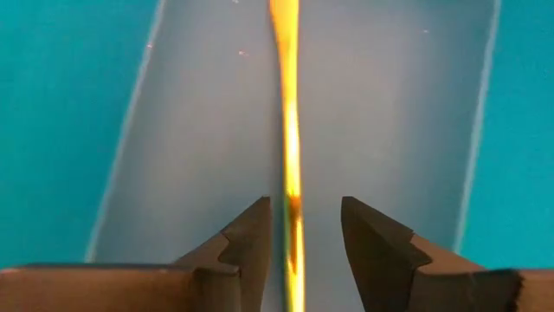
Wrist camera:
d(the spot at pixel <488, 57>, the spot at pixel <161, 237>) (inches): 7
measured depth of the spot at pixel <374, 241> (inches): 3
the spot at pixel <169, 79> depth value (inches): 5
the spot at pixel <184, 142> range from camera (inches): 5
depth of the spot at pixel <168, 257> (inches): 5
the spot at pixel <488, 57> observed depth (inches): 6
